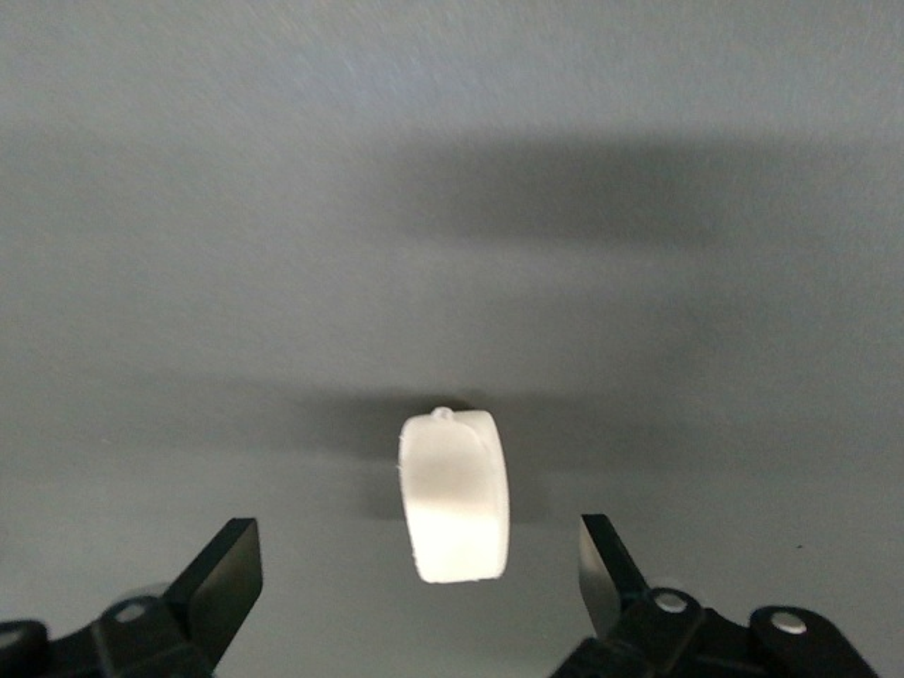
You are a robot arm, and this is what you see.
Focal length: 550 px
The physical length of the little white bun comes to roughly 66 millimeters.
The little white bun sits 198 millimeters from the camera.
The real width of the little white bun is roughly 39 millimeters.
